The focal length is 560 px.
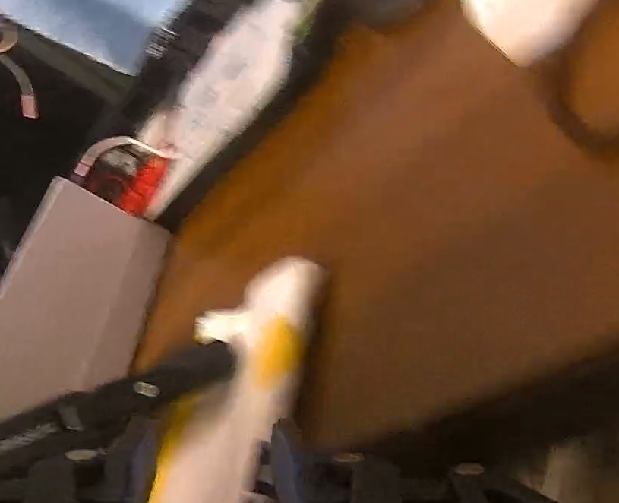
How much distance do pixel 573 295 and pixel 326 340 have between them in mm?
105

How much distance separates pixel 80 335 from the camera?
39.0 cm

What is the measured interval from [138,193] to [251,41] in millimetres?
198

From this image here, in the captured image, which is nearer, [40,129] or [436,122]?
[436,122]

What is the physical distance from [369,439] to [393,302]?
0.048 metres

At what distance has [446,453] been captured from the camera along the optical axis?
0.505 feet

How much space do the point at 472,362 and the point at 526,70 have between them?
0.111 m

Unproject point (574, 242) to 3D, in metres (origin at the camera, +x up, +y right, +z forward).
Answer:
(0.003, 0.071, 0.138)

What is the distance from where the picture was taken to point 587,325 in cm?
12.3

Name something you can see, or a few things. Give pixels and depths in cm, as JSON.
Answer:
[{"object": "bag", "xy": [278, 324], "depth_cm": 22.3}]

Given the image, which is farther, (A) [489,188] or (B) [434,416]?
(A) [489,188]

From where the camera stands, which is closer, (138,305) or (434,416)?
(434,416)

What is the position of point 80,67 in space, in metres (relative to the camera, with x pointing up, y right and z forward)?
(0.216, -0.253, 0.582)

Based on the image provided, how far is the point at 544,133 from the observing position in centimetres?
16.7

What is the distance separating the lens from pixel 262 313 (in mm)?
242

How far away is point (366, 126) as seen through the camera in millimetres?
281

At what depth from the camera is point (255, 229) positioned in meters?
0.337

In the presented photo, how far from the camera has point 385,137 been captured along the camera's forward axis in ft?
0.847
